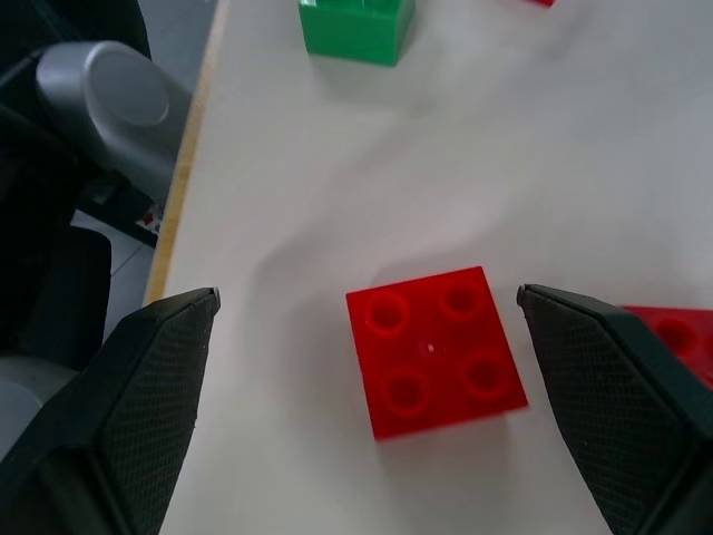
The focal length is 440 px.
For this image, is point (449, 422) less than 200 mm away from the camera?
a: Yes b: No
a
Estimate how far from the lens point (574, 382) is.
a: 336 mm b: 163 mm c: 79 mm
c
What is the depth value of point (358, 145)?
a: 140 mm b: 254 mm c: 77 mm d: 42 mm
a
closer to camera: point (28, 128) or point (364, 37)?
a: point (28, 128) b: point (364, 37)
b
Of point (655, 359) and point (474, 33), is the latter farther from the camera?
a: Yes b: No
a
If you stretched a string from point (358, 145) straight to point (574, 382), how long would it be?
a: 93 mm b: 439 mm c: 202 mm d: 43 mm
a
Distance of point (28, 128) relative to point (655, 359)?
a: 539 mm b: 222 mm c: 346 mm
c
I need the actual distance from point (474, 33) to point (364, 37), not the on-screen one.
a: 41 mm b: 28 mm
a
